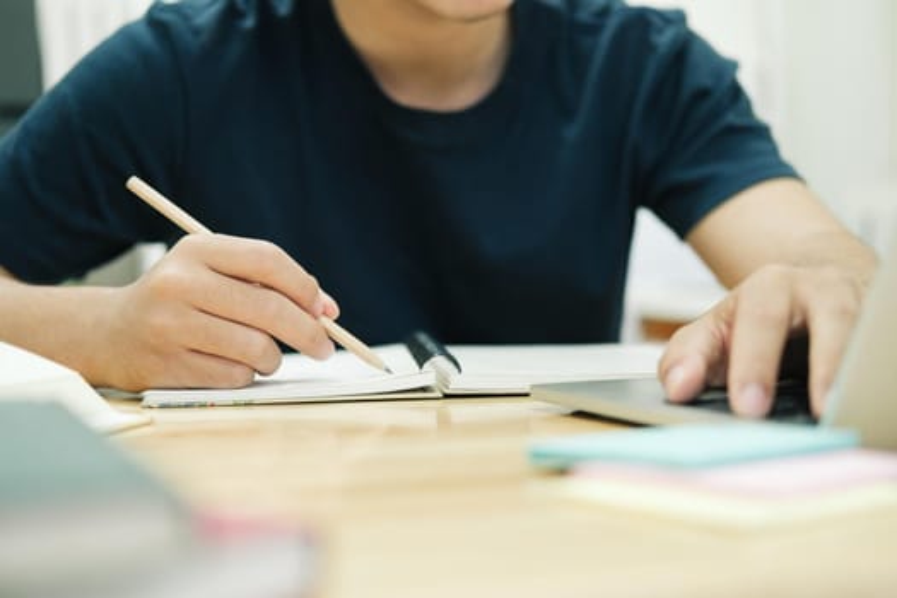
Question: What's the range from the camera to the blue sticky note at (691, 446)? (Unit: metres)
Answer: It's about 0.587 metres away.

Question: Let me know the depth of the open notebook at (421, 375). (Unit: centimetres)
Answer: 82.4 centimetres or so.

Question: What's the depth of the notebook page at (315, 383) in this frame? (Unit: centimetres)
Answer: Estimated at 84.8 centimetres.

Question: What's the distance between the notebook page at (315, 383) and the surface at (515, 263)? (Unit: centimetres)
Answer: Approximately 34.8 centimetres.

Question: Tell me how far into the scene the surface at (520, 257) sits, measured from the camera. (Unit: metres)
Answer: Approximately 1.167 metres.

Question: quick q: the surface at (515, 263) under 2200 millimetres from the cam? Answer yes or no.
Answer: Yes.

